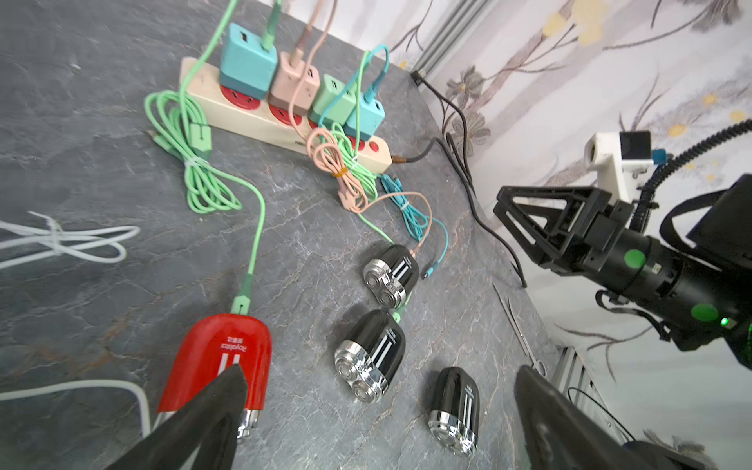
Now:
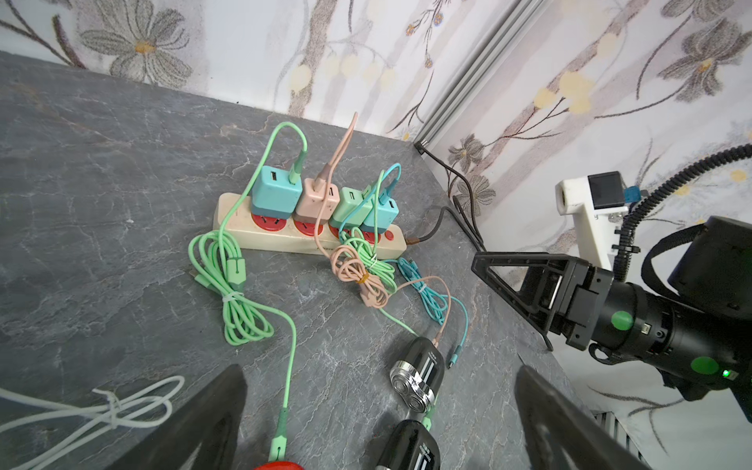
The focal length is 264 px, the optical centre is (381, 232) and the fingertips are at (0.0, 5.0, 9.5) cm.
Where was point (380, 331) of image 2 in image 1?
[357, 235]
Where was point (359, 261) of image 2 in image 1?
[337, 150]
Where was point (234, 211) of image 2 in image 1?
[198, 73]
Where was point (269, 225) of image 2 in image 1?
[240, 102]
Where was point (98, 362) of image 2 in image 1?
[39, 195]
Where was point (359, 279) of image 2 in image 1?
[337, 172]
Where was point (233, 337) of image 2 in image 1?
[196, 204]
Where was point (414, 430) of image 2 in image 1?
[383, 318]
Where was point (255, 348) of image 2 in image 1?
[222, 221]
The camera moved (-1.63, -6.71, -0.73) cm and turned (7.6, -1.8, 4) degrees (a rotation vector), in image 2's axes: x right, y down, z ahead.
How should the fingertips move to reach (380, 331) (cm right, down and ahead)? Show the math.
Same point in image 1: (357, 235)
Lens distortion: small, but non-square pixels can throw off triangulation
Estimated depth: about 32.8 cm
Right of the camera: about -0.2 cm
Down from the camera: about 11.6 cm
From the fingertips = (right, down, depth) - fingertips = (-0.2, 11.6, 32.8) - (0.0, 5.0, 9.5) = (-0.2, 6.6, 23.3) cm
Between the fingers? no
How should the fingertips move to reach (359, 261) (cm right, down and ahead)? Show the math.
Same point in image 1: (337, 150)
Lens distortion: small, but non-square pixels can throw off triangulation
Estimated depth: about 27.0 cm
Right of the camera: about -2.3 cm
Down from the camera: about 2.8 cm
From the fingertips = (right, down, depth) - fingertips = (-2.3, 2.8, 27.0) - (0.0, 5.0, 9.5) = (-2.3, -2.2, 17.5) cm
Between the fingers? no
